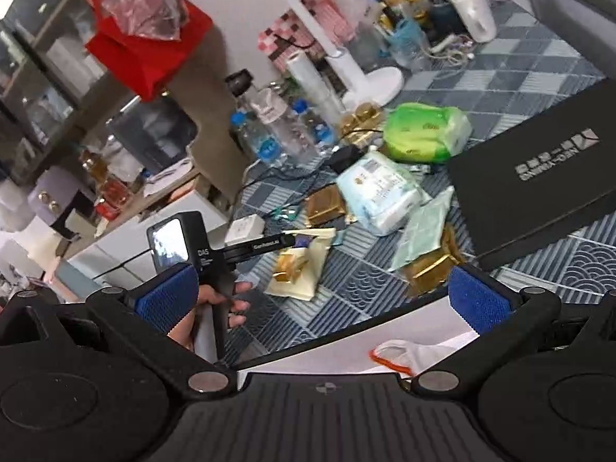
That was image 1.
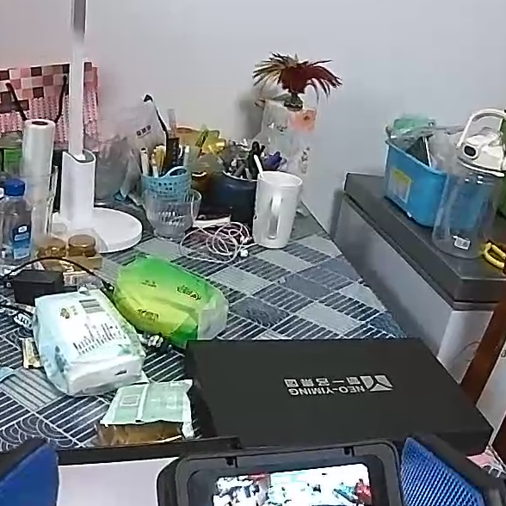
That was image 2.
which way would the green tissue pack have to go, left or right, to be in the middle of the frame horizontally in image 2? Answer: Right.
